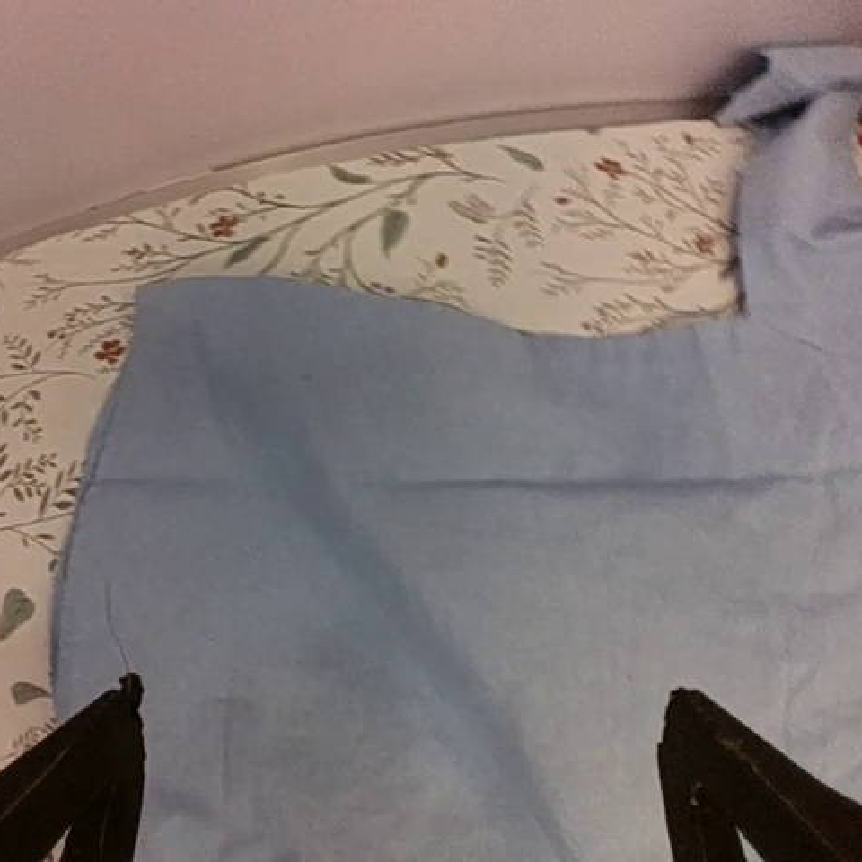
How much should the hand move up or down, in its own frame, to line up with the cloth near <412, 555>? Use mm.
82 down

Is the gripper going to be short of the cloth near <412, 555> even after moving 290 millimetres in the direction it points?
no

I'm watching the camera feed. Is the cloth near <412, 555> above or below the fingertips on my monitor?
above

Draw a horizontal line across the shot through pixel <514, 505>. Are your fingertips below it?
yes

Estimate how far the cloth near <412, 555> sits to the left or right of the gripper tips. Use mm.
4 to the right

